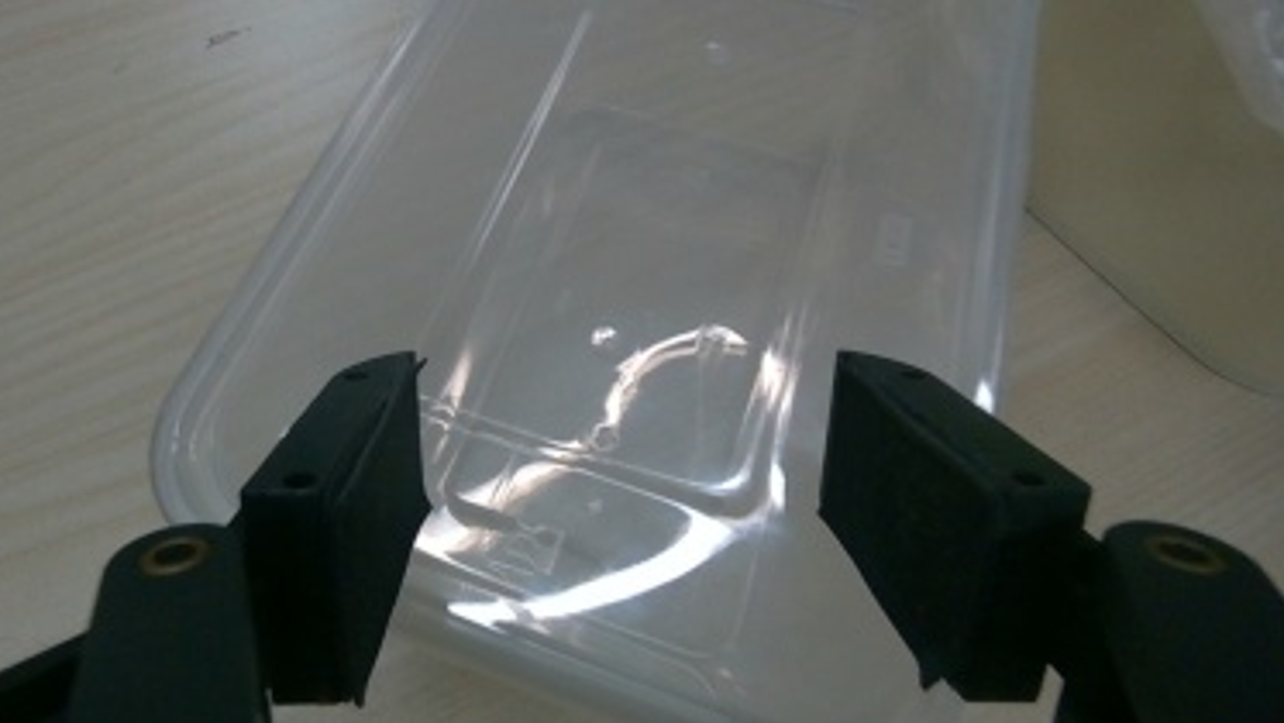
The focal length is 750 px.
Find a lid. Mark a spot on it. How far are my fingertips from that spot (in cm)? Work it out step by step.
Where the fingertips would meet: at (631, 408), depth ~ 11.4 cm
Lid: at (666, 184), depth ~ 21.5 cm
Ahead = object depth - fingertip depth = 21.5 - 11.4 = 10.1 cm
Right of the fingertips ~ 1.8 cm
Down from the fingertips ~ -5.8 cm
Distance = sqrt(ahead**2 + right**2 + down**2) = sqrt(10.1**2 + 1.8**2 + (-5.8)**2) = 11.8 cm
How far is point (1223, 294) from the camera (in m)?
0.179
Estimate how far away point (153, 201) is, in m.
0.212
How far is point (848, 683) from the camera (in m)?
0.153
